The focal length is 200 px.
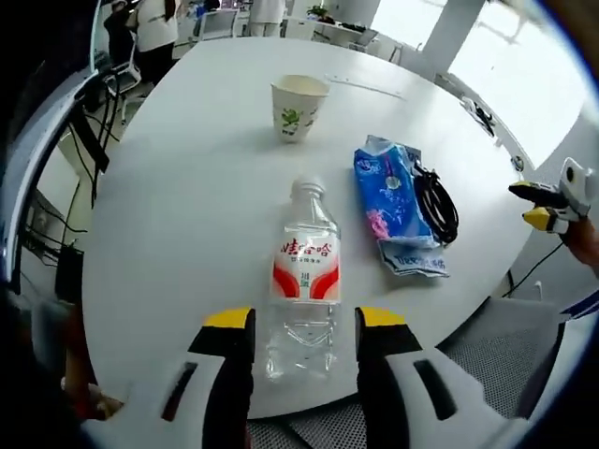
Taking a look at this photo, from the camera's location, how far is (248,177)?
0.714ft

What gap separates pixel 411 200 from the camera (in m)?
0.21

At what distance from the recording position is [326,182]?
0.776 ft

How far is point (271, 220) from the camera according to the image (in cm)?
20.0

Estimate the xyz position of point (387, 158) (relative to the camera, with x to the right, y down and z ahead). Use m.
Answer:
(0.105, -0.083, 0.230)

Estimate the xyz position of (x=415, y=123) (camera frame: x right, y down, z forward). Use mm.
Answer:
(277, -253, 398)

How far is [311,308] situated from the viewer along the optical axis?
0.400ft

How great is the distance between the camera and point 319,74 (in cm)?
41.1

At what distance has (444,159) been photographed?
1.155 feet

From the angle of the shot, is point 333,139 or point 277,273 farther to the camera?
point 333,139

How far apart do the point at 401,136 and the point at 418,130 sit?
0.10 m

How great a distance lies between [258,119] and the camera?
0.27m

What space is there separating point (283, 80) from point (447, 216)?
0.31 m

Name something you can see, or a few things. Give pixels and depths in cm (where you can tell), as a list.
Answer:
- clear water bottle (304, 282)
- blue plastic packet (391, 201): 21.4 cm
- round white tabletop (178, 187): 19.3 cm
- paper cup (299, 108): 20.2 cm
- coiled black cable (437, 201)

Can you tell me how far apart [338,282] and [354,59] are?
891 mm

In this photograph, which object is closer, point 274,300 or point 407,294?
point 274,300

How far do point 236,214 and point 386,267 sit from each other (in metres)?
0.17
